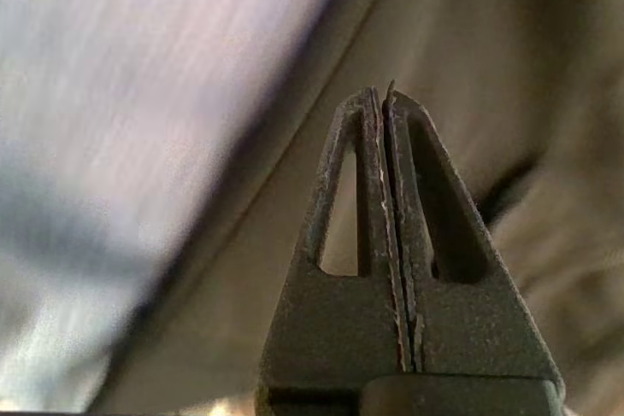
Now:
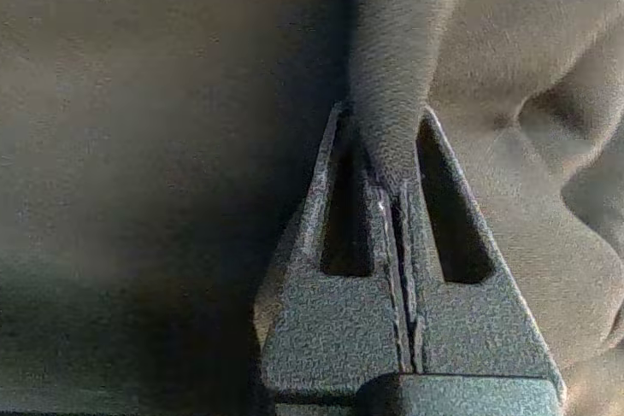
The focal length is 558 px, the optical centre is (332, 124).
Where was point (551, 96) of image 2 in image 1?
out of view
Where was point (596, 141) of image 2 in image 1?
out of view
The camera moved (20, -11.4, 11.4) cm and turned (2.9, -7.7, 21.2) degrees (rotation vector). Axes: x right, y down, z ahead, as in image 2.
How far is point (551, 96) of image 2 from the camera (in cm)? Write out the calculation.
Match in image 1: out of view, so can't triangulate
Depth by eye ≈ 17.1 cm
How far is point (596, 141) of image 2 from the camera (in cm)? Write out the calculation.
Match in image 1: out of view, so can't triangulate
Depth by eye ≈ 17.8 cm
